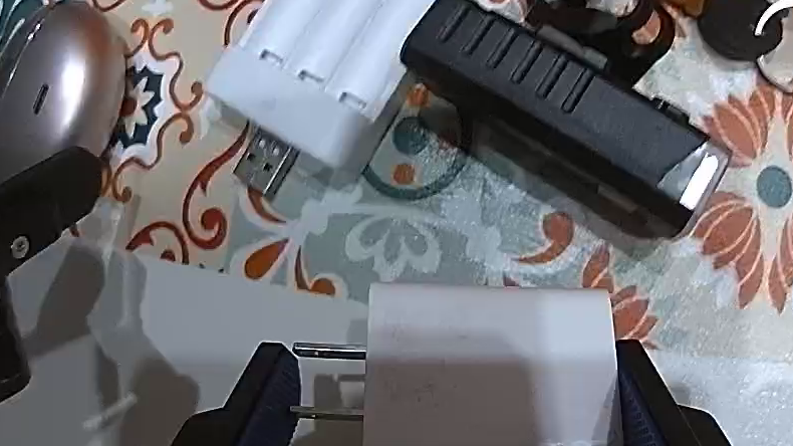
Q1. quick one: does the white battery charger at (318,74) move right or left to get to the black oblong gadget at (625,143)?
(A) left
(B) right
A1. B

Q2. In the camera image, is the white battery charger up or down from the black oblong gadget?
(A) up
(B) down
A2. A

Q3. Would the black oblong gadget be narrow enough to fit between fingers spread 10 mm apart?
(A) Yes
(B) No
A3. B

